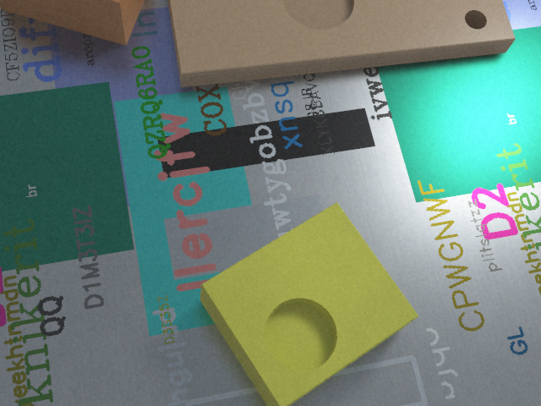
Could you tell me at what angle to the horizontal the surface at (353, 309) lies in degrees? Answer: 0
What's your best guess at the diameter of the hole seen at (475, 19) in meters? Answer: 0.013
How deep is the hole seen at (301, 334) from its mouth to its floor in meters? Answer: 0.008
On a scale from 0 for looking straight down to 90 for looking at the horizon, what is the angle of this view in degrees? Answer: 22
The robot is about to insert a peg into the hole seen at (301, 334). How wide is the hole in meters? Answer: 0.033
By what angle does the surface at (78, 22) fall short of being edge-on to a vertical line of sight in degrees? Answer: 0
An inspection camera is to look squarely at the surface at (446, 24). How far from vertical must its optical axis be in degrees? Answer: 0
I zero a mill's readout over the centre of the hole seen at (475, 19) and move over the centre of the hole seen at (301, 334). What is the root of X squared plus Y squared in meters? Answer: 0.216
